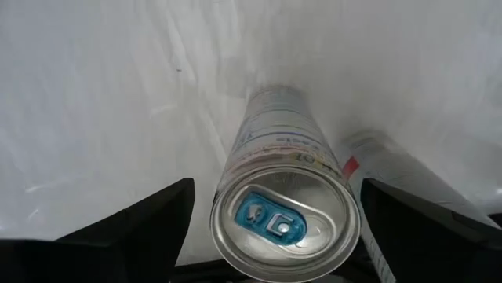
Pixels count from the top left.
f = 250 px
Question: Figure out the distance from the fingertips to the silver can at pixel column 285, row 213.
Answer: 24 millimeters

